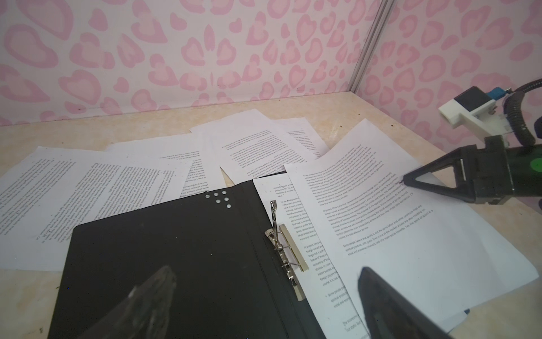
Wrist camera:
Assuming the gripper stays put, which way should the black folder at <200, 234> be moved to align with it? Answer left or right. right
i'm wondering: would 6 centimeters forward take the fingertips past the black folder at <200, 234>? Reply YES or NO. NO
